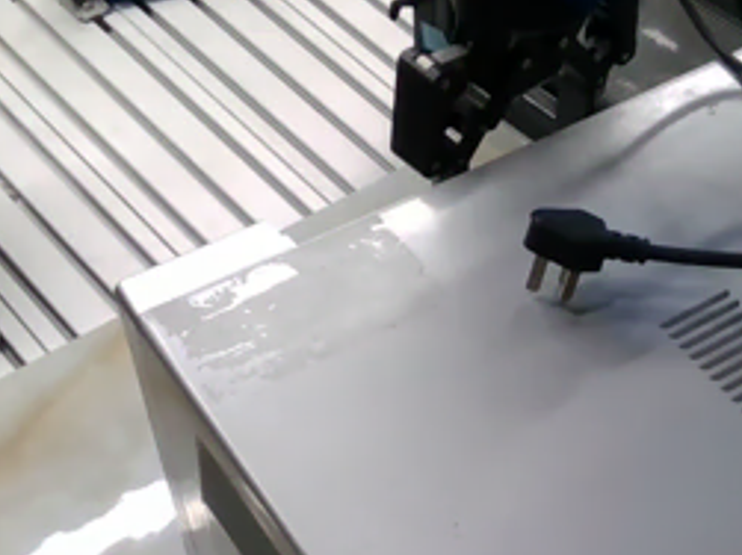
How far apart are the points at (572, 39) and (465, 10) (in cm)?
6.4
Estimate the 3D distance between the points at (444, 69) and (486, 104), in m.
0.04
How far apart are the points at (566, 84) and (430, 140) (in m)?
0.12
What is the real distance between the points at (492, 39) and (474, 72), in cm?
1.8
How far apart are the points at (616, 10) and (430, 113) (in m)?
0.13
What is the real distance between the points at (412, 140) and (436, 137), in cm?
1.8
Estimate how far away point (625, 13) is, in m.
0.70
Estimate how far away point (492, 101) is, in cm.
66.4
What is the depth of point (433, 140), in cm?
65.8
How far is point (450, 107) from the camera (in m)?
0.68
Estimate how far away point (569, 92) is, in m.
0.74
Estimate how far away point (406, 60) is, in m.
0.64
